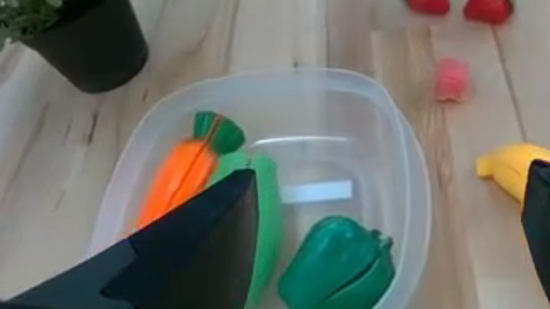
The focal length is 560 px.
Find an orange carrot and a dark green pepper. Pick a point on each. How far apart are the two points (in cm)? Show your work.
Orange carrot: pixel (183, 173), depth ≈ 31.2 cm
Dark green pepper: pixel (339, 275), depth ≈ 25.6 cm
Difference in the image plane ≈ 9.6 cm
Depth difference = 31.2 - 25.6 = 5.6 cm
Straight-line distance = sqrt(difference in the image plane^2 + depth difference^2) = sqrt(9.6^2 + 5.6^2) = 11.1 cm
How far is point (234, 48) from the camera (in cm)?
44.1
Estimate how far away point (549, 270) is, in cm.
9.4
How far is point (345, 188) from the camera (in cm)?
33.3
